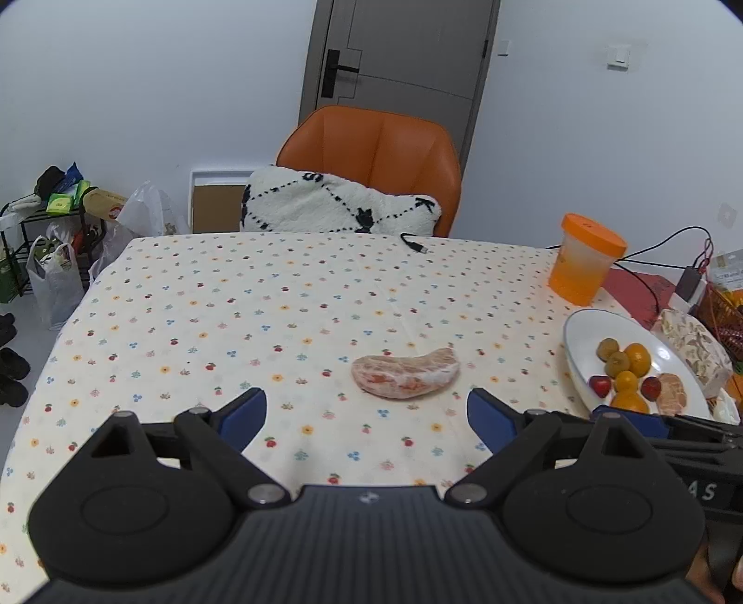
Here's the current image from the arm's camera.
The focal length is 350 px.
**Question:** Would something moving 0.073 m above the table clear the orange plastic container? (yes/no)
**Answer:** No

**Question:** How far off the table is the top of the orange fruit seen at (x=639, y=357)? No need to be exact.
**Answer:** 0.04 m

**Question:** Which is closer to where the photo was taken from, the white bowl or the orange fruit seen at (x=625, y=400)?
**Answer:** The orange fruit

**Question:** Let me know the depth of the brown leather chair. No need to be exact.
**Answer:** 0.85 m

